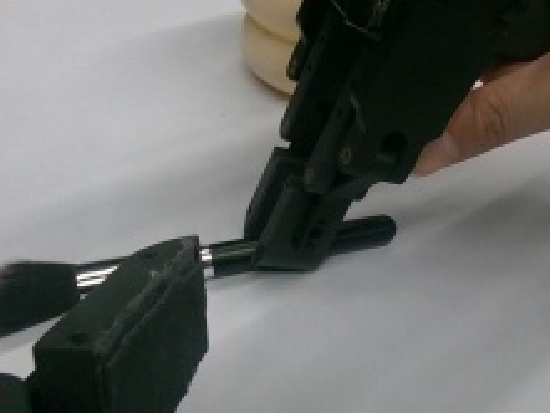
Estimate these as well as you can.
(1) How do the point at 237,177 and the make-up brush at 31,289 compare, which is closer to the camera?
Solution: The make-up brush at 31,289
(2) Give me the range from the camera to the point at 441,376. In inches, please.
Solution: 7.0 inches
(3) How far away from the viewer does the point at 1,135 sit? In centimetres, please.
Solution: 28.3 centimetres
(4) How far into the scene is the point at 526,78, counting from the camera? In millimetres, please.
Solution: 156 millimetres
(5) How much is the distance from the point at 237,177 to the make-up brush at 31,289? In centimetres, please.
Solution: 9.7 centimetres
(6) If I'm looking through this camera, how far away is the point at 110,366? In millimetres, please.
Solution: 67 millimetres
